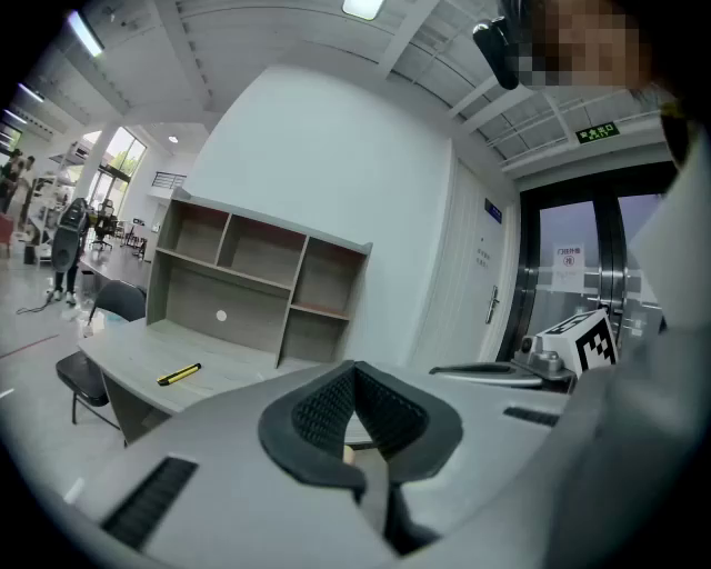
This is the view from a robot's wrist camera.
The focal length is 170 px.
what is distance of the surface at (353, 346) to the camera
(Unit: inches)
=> 33.5 inches
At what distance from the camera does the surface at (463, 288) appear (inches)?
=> 43.7 inches
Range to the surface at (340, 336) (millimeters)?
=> 754 millimeters
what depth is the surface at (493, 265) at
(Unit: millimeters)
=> 1252 millimeters
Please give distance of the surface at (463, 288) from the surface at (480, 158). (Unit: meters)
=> 1.258 meters
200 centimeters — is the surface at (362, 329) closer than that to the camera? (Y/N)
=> Y
